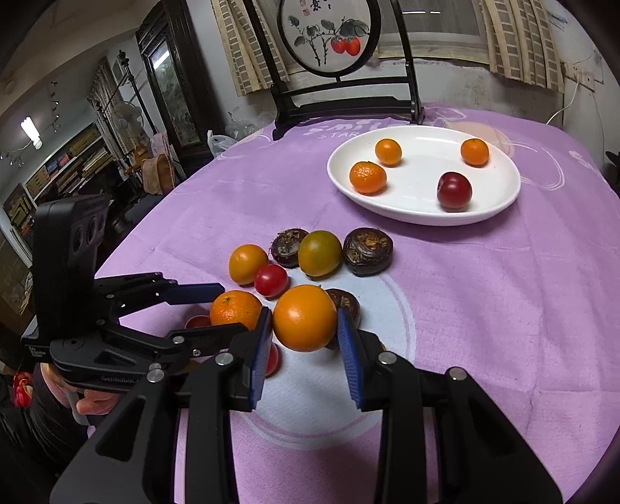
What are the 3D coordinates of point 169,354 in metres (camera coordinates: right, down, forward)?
(-0.076, 0.056, 0.107)

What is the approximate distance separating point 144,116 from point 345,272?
235.6 centimetres

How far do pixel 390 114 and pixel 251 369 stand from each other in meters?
0.543

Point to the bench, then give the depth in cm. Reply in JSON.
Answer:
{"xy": [484, 310], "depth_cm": 13.7}

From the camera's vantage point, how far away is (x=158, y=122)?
4.913ft

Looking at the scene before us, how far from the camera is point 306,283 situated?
209 mm

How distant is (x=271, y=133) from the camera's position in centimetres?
56.2

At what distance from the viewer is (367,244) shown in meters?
0.189

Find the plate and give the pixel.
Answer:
(504,202)

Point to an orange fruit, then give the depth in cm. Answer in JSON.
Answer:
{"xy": [304, 318], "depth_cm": 11.2}

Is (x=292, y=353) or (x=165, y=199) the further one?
(x=165, y=199)

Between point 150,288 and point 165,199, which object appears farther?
point 165,199

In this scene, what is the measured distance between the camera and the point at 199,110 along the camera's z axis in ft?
3.972

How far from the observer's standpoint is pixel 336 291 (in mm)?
167

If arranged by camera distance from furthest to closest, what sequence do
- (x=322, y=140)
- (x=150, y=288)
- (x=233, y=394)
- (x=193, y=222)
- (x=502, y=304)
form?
(x=322, y=140)
(x=193, y=222)
(x=150, y=288)
(x=502, y=304)
(x=233, y=394)

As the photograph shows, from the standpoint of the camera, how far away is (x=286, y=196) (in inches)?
12.46

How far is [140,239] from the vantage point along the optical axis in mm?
366

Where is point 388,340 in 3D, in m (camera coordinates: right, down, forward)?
(0.056, 0.061, 0.152)

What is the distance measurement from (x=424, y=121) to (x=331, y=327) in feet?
1.593

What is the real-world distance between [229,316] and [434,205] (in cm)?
22.3
